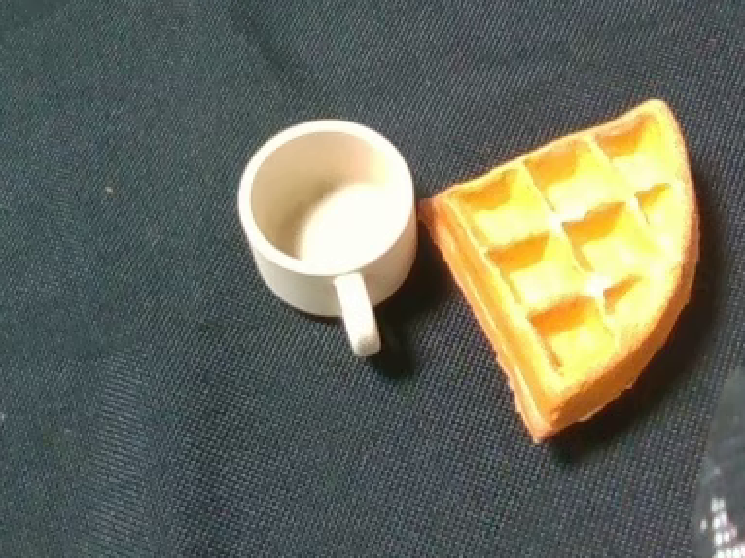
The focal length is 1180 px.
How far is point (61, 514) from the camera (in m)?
0.368
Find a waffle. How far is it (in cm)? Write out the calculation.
Location: (568, 245)
Opposite edges: (478, 322), (696, 215)
Apparent size = sqrt((696 - 478)**2 + (322 - 215)**2) = 243 px
Real size ~ 7.0 cm
Distance from the camera = focal length * real size / apparent size = 1180 * 7.0 / 243 = 34.0 cm
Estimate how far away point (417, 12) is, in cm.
44.5
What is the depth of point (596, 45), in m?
0.423
